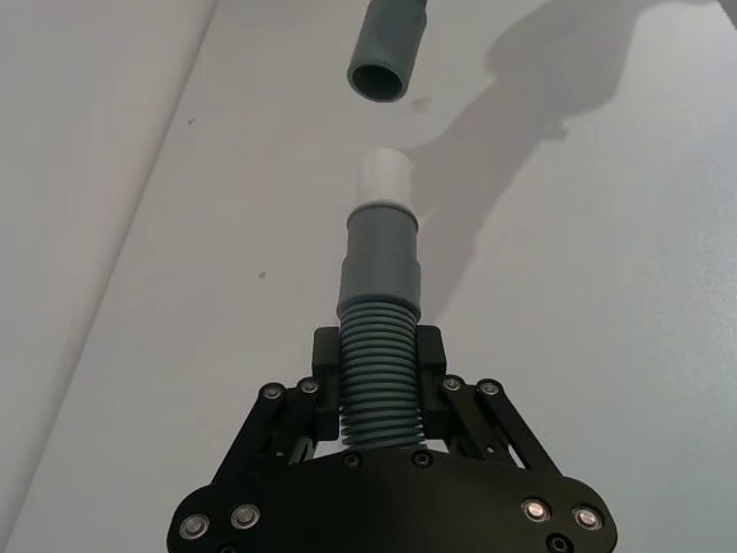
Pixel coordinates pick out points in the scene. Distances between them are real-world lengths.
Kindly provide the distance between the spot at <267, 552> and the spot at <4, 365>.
Straight line: 0.34 metres.

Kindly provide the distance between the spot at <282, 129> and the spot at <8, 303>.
Straight line: 0.25 metres.

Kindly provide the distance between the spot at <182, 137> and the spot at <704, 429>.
Straight line: 0.48 metres.

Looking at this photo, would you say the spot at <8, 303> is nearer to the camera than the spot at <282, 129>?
yes

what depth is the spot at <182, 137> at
It's 0.50 metres away.

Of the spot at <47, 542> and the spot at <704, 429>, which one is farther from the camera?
The spot at <47, 542> lies farther out.

